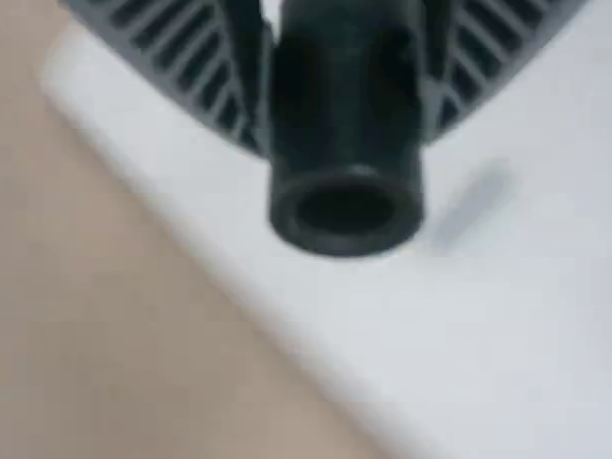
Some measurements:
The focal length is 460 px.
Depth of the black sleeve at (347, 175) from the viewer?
10.1 centimeters.
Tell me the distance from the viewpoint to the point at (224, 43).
9.3 centimeters.
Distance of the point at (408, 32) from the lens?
11.6 centimeters.
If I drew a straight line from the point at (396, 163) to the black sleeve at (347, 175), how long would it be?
1.2 centimeters.
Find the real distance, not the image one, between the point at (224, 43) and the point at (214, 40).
0.2 centimeters.
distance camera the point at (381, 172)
10.2 centimeters.
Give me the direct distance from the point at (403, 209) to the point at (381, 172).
1.4 centimeters.
